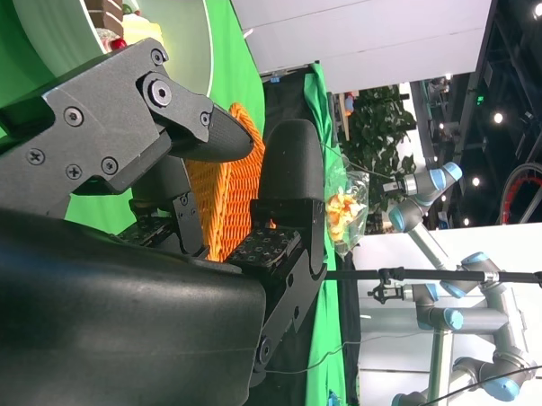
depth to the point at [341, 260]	121 cm
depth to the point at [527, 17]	394 cm
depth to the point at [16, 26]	26 cm
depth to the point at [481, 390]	150 cm
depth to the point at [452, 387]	128 cm
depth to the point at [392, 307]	156 cm
